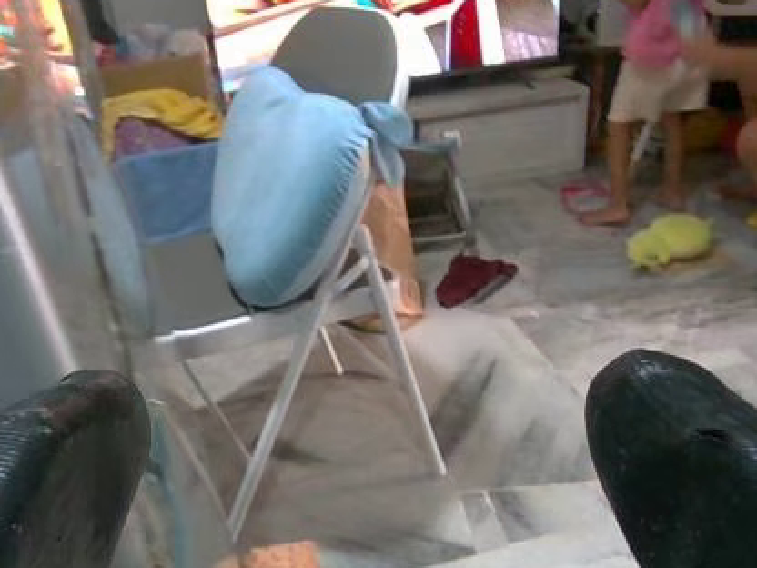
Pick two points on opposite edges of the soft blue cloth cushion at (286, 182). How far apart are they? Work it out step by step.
True span ≈ 29.1 cm
Edge pixels: (242, 300), (319, 95)
Span in the image = sqrt((319 - 242)^2 + (300 - 95)^2) = 219 px
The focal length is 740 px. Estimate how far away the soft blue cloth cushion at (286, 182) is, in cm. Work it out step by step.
Distance from the camera = focal length * true span / span in the image = 740 * 29.1 / 219 = 98.3 cm
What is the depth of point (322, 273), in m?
1.001
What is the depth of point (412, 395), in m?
1.196
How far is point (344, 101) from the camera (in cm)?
103.1
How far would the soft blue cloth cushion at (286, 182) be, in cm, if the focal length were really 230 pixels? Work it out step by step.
Distance from the camera = focal length * true span / span in the image = 230 * 29.1 / 219 = 30.6 cm
